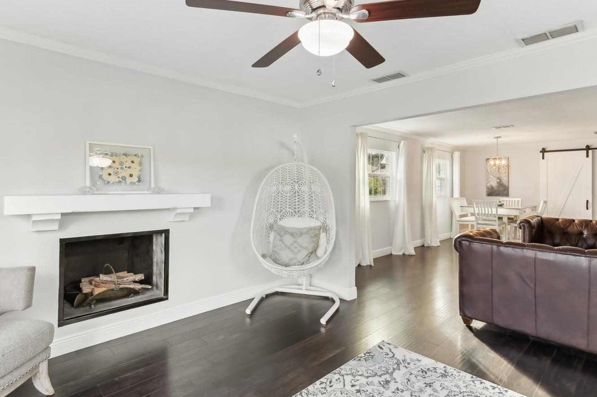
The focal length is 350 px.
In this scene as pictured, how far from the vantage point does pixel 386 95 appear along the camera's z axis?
3538mm

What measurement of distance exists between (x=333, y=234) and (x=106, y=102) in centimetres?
244

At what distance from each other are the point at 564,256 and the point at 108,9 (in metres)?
3.54

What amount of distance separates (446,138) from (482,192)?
2.40 meters

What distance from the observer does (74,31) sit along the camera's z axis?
2.33 metres

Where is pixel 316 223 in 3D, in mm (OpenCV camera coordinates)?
(198, 275, 3978)

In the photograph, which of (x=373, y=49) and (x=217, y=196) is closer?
(x=373, y=49)

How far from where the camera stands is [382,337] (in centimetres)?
302

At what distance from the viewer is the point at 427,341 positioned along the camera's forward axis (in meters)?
2.95

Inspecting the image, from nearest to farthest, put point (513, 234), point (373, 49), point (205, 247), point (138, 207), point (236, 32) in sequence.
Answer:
point (373, 49)
point (236, 32)
point (138, 207)
point (205, 247)
point (513, 234)

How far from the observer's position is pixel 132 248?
10.6 ft

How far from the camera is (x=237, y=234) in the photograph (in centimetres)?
380

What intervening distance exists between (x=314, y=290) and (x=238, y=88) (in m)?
2.37

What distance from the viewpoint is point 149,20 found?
2.19 m

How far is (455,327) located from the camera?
3.26 metres

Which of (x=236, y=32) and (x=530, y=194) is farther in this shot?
(x=530, y=194)

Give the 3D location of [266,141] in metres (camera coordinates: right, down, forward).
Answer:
(-0.38, -0.66, 4.05)

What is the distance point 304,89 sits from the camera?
3.74 m

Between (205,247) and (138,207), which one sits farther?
(205,247)

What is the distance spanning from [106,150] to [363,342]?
103 inches

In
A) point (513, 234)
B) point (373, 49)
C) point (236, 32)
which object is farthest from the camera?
point (513, 234)

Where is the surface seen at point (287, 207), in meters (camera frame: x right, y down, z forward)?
(-0.13, 0.10, 4.06)

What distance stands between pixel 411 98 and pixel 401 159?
3359mm
